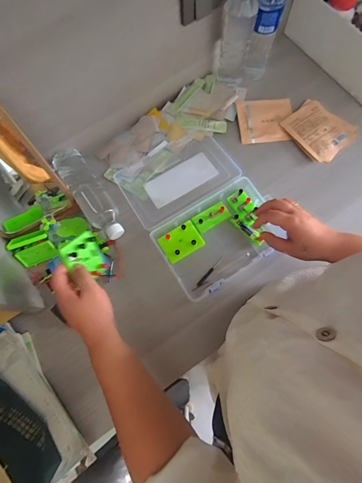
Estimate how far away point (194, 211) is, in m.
0.561
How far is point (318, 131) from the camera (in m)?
0.618
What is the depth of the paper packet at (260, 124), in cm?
64.4
